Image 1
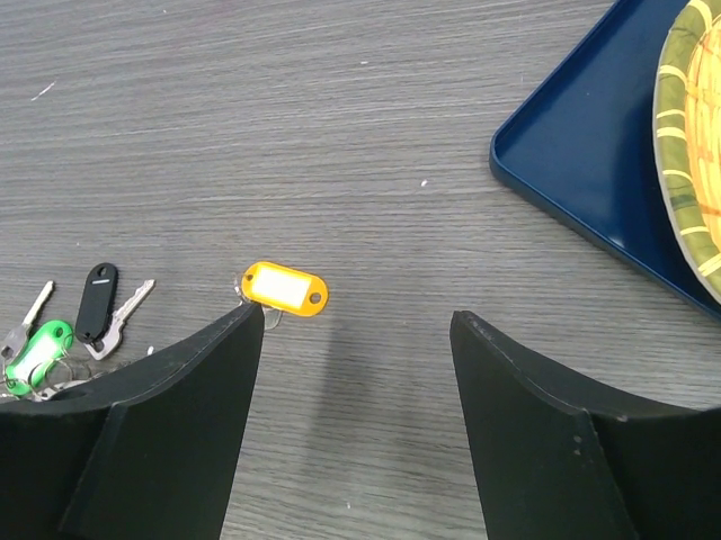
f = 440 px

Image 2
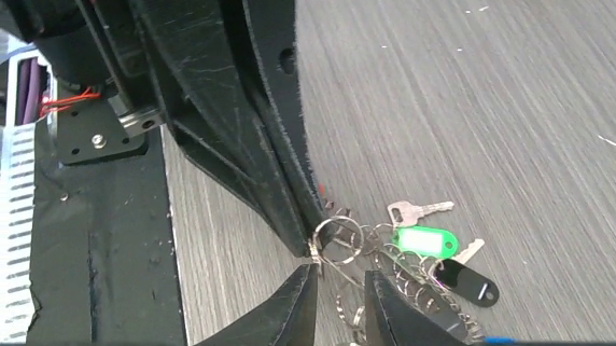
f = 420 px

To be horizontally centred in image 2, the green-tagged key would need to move left.
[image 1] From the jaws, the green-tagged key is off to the left as seen in the photo.
